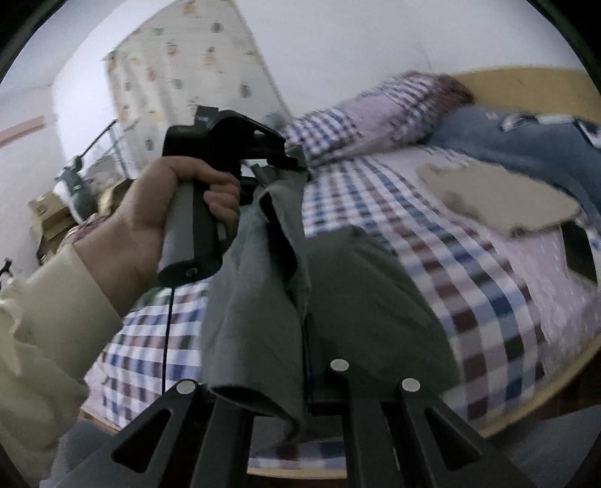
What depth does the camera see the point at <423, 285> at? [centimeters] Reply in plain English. From the lens, the point at <423, 285> is about 23.3cm away.
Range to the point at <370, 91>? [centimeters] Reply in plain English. The point at <370, 91> lies at roughly 90.9cm from the camera.
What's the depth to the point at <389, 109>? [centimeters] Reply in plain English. The distance between the lens and the point at <389, 109> is 76.4cm.
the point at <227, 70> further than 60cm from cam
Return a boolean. true
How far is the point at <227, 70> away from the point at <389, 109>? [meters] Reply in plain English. The distance separating the point at <227, 70> and the point at <389, 109> is roughly 1.044m.
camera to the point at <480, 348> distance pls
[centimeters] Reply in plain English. The point at <480, 348> has a depth from the camera of 15.0cm.
